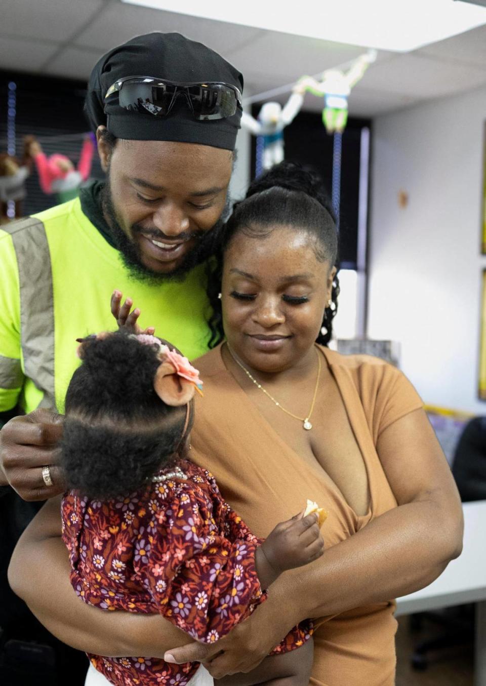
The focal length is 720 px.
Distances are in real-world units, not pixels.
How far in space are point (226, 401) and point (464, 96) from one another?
17.3 ft

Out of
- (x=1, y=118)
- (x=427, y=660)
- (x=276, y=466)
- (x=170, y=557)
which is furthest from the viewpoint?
(x=1, y=118)

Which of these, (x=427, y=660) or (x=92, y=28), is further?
(x=92, y=28)

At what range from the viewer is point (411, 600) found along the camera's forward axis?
72.7 inches

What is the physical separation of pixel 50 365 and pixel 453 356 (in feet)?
16.5

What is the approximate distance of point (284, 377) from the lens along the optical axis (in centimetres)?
141

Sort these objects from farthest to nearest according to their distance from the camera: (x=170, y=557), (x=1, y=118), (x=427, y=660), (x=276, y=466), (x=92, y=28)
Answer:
(x=1, y=118), (x=92, y=28), (x=427, y=660), (x=276, y=466), (x=170, y=557)

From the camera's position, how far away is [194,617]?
3.32ft

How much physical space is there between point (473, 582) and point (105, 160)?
1.46 metres

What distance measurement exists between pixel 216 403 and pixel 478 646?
5.83 feet

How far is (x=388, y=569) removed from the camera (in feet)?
3.87

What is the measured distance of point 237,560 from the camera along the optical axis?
41.3 inches

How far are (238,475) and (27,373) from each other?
43 centimetres

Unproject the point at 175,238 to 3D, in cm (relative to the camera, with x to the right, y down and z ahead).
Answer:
(-12, -19, 132)

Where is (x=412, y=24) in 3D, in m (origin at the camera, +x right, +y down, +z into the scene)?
(0.97, -1.82, 4.12)

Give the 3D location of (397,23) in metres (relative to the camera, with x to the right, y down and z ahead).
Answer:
(0.89, -1.84, 4.15)

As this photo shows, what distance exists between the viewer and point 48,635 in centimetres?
143

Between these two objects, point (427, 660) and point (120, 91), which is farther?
point (427, 660)

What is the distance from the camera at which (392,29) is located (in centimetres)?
426

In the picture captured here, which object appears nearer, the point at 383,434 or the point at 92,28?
the point at 383,434

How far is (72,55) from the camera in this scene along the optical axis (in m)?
4.90

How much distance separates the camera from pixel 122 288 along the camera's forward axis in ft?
4.62

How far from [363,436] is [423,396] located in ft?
16.6
